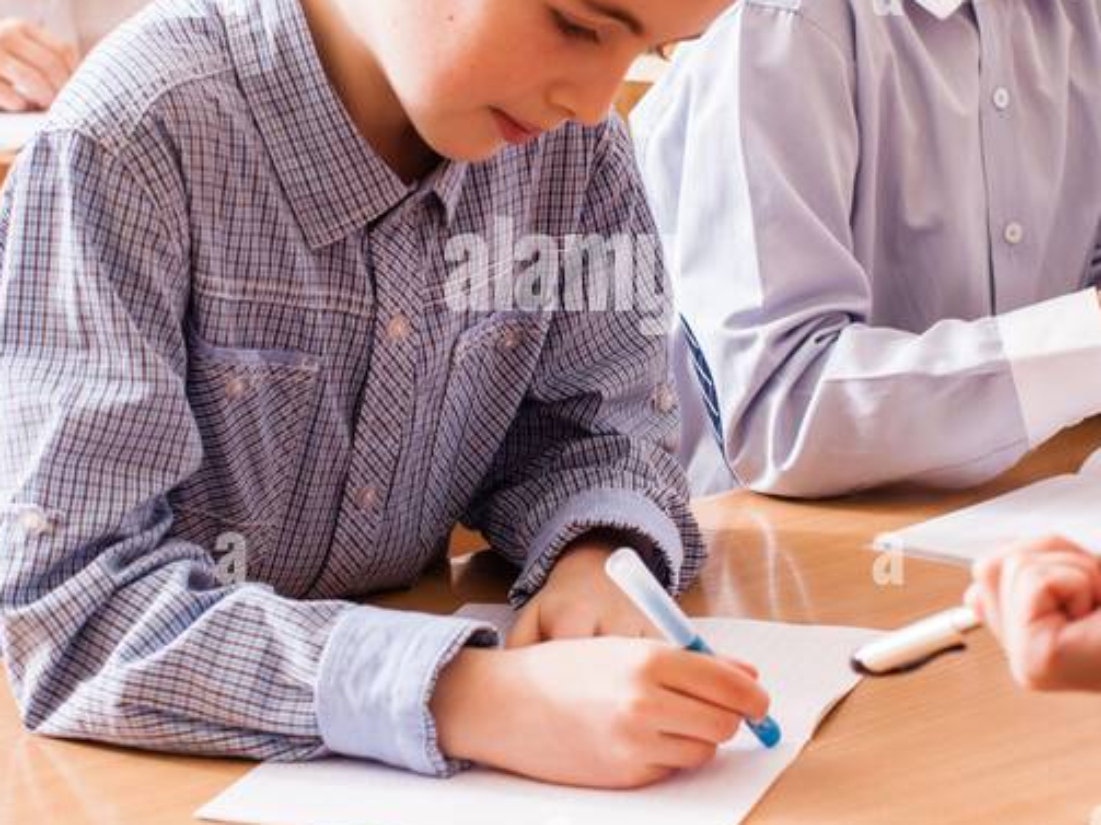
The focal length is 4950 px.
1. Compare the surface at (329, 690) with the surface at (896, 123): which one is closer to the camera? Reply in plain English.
The surface at (329, 690) sits closer.
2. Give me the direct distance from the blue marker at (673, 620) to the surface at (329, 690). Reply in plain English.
Roughly 0.16m.
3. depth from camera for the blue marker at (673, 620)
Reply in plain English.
2.12m.
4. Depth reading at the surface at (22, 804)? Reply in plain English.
Maybe 2.01m.
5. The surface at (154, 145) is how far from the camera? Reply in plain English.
Somewhere near 2.16m.
